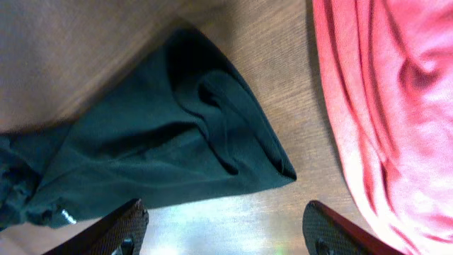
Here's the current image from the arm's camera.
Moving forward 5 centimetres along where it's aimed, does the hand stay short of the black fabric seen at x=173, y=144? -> yes
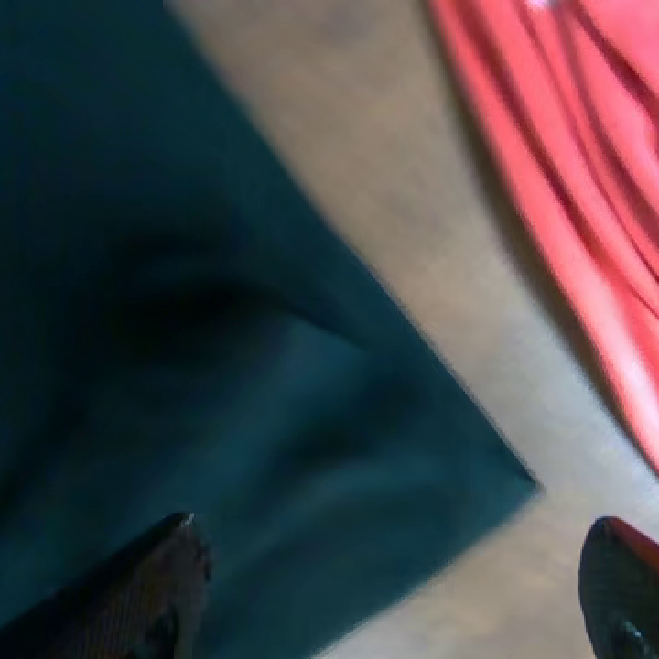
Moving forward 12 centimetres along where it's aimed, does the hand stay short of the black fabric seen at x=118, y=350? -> no
